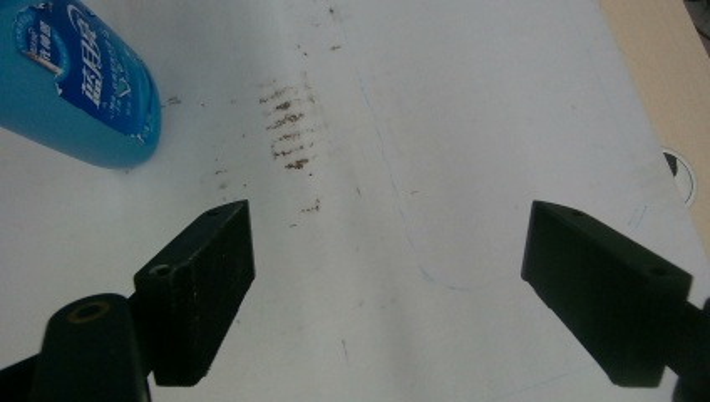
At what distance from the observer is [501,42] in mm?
279

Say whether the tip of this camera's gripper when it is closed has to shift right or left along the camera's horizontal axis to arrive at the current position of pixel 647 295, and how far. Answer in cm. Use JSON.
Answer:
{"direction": "right", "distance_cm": 4.2}

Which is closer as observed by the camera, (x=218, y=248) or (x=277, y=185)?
(x=218, y=248)

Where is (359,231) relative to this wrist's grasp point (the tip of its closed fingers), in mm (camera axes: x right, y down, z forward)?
(-6, 15, 140)

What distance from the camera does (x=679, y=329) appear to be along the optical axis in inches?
2.49

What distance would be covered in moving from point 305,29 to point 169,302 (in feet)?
0.850

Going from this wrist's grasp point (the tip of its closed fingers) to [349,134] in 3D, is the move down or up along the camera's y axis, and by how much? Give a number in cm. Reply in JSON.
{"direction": "up", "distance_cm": 5.4}

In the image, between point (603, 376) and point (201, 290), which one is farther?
point (603, 376)

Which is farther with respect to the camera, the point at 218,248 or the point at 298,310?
the point at 298,310

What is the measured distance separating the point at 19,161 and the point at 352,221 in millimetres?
238

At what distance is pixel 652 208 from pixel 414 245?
0.176 metres

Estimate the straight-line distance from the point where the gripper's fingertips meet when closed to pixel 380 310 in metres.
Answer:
0.148

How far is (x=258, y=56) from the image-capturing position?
0.272 meters

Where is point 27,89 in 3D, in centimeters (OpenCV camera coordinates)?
(-14.0, -4.8, 15.6)

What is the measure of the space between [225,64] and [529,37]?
0.234 metres

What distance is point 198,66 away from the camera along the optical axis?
26.9cm

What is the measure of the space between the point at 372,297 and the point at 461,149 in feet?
0.402

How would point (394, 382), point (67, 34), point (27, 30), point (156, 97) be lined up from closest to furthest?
1. point (27, 30)
2. point (67, 34)
3. point (394, 382)
4. point (156, 97)

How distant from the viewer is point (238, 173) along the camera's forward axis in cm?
25.7

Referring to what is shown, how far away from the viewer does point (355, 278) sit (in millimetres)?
247

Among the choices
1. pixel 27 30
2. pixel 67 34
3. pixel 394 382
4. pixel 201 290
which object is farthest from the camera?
pixel 394 382

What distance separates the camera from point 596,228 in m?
0.081

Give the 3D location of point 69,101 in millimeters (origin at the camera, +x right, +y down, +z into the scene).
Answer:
(-139, -48, 176)

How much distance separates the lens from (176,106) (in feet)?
0.865

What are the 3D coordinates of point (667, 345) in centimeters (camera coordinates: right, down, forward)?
(5.6, 2.6, 6.5)

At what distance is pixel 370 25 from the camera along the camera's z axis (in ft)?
0.913
